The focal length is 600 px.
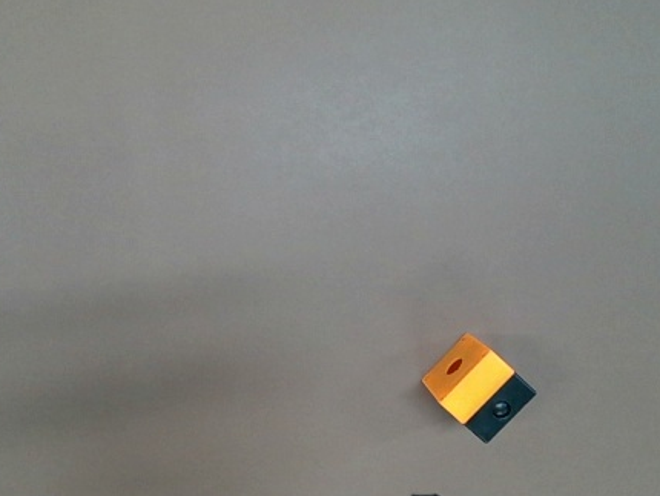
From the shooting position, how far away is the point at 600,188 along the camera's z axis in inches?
25.06

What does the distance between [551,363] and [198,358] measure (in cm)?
37.8

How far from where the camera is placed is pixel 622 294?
65.0 cm

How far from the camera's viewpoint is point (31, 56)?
0.573 metres

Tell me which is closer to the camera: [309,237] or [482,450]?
[309,237]

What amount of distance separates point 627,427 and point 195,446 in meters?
0.473

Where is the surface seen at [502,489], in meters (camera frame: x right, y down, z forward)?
(0.192, 0.269, 0.661)

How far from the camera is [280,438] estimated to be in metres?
0.634

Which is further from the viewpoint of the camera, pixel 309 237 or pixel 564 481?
pixel 564 481

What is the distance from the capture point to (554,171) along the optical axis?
631 mm

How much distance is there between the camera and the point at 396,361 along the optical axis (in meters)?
0.636

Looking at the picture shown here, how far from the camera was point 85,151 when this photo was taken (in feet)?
1.925

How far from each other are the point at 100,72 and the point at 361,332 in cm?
37.3

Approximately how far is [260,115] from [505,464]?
1.506 feet

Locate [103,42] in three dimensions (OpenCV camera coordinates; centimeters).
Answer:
(-22.3, -20.2, 57.8)

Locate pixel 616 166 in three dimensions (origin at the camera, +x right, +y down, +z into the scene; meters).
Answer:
(0.288, -0.081, 0.636)

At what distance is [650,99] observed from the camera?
0.632 metres

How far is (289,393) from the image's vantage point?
0.629 m

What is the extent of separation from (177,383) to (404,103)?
0.372m

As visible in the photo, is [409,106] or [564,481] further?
[564,481]

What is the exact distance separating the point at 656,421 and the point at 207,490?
0.499 meters
